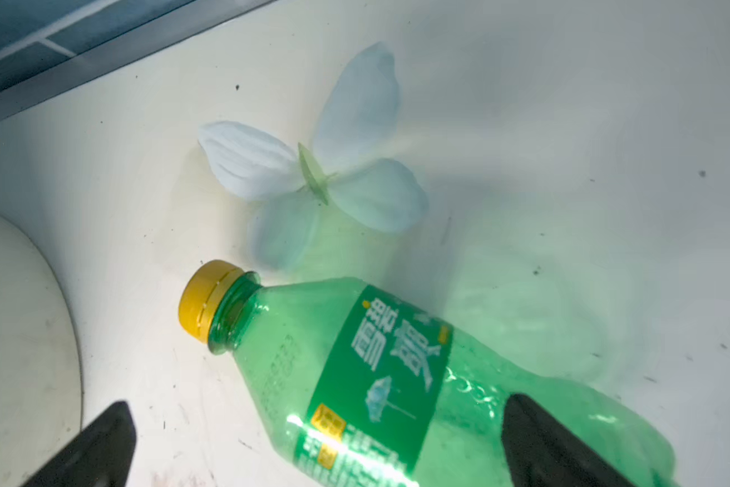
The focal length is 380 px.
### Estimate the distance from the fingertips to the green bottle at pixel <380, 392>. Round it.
2 centimetres

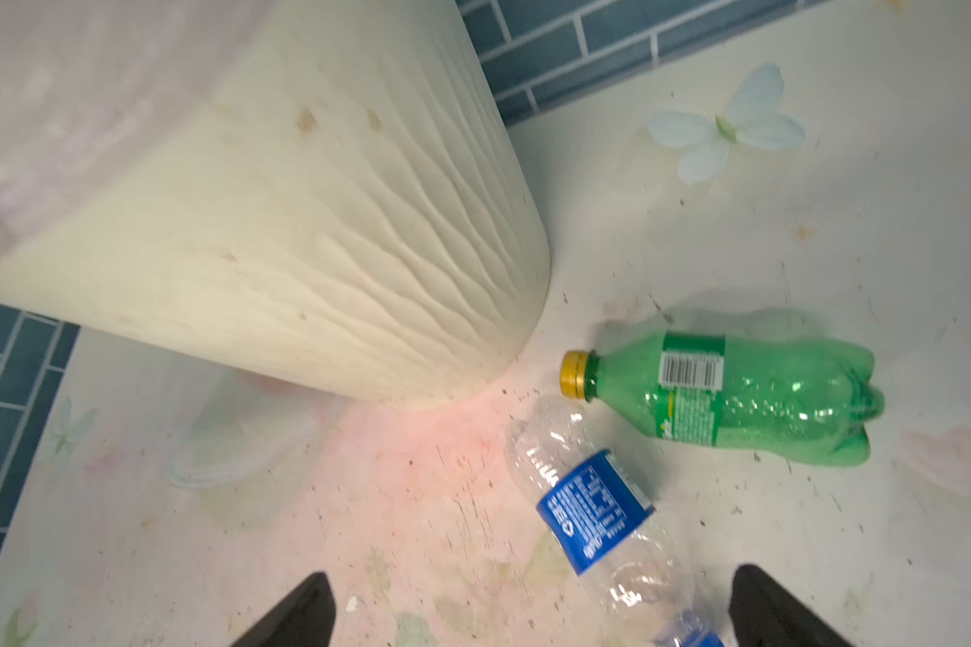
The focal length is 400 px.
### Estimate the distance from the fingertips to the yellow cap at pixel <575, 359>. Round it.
18 centimetres

